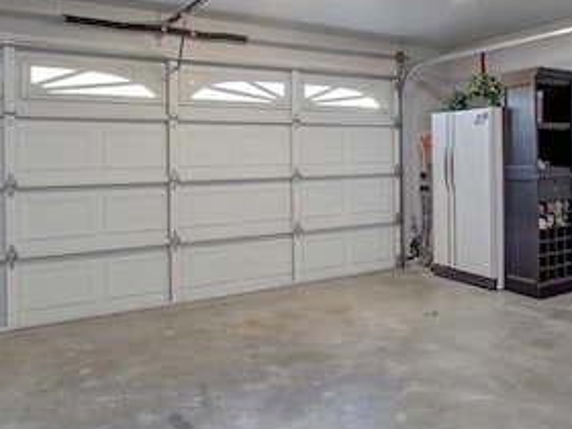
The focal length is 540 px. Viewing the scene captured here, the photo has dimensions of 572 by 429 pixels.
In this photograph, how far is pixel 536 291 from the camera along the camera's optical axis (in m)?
4.68

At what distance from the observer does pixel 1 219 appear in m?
4.57

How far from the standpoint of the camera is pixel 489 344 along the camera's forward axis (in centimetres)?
366

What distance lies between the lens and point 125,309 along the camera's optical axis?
5010mm

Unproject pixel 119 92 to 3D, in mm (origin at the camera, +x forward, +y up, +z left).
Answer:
(4871, 1085, 1413)

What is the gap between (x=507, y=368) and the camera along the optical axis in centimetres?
324

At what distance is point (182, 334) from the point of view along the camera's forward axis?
432 centimetres

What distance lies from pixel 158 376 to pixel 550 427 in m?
2.23

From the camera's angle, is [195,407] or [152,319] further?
[152,319]

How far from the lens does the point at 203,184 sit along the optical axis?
17.3ft

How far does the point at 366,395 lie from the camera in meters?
3.04

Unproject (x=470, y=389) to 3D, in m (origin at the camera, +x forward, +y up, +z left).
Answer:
(3.01, -0.96, -1.05)

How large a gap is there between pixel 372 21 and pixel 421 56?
1.35 metres

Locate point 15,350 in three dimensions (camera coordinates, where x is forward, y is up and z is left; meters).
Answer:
(4.16, -0.91, 1.83)

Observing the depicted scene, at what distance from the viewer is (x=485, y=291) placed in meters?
5.08

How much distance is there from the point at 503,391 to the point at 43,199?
12.3ft

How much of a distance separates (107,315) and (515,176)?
383 cm

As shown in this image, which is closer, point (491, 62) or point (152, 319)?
point (152, 319)

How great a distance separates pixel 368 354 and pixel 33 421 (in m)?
1.90

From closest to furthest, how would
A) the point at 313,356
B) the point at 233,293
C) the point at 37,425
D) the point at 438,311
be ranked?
the point at 37,425, the point at 313,356, the point at 438,311, the point at 233,293

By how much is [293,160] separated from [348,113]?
88 cm

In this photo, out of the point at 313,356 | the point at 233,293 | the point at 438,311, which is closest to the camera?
the point at 313,356

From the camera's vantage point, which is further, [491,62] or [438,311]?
[491,62]
